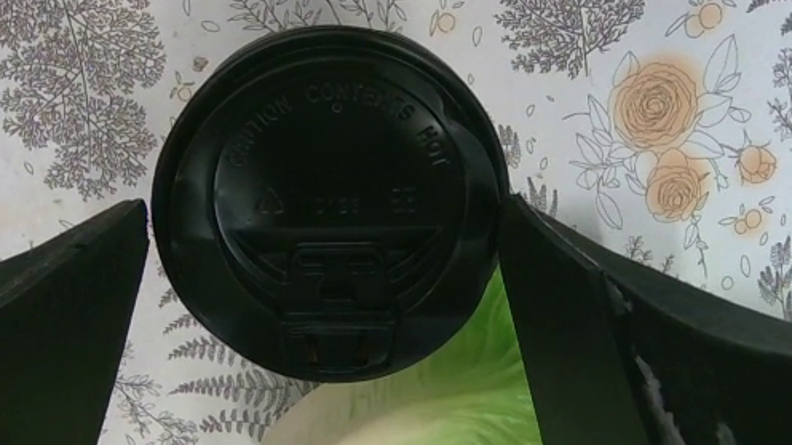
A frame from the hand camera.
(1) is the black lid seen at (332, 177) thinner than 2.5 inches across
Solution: nope
